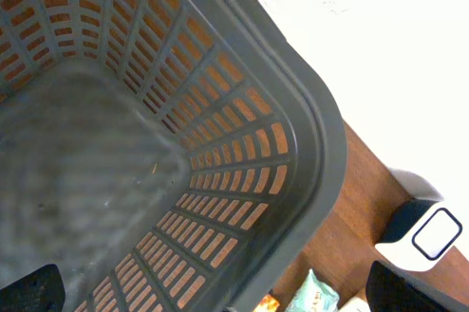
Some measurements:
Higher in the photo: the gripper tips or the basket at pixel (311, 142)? The basket at pixel (311, 142).
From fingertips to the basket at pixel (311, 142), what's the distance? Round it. 15 cm.
